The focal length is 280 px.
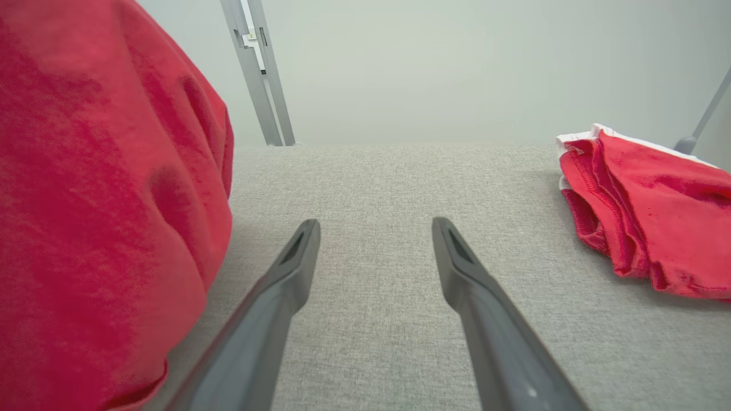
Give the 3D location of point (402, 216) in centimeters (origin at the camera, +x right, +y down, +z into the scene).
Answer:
(3.6, 1.1, 25.5)

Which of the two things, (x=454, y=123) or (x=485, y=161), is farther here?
(x=454, y=123)

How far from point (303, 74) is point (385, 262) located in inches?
22.13

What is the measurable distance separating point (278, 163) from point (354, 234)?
7.14 inches

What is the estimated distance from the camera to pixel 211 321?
18.7cm

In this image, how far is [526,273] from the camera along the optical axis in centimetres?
19.7

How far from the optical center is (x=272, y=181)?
0.326 m

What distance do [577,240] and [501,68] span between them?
0.495m

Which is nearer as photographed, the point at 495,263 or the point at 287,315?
the point at 287,315

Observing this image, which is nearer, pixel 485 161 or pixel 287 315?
pixel 287 315

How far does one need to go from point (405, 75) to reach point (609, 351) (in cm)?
59.0

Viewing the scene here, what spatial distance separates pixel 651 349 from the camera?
15.1cm

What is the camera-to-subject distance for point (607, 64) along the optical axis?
1.808ft

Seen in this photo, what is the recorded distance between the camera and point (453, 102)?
636mm

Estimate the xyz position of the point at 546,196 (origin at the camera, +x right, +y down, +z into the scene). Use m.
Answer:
(0.176, -0.007, 0.266)

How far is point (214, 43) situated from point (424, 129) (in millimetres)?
511

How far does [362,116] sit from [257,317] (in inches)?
25.81

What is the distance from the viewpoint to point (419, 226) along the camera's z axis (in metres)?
0.243

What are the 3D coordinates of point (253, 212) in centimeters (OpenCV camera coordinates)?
(-10.9, 0.8, 28.1)

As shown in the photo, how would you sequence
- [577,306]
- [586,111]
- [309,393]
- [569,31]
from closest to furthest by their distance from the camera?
[309,393] → [577,306] → [569,31] → [586,111]

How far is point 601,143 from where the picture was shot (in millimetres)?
230

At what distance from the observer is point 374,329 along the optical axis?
6.86 inches

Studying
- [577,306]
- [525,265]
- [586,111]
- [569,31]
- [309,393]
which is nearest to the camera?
[309,393]
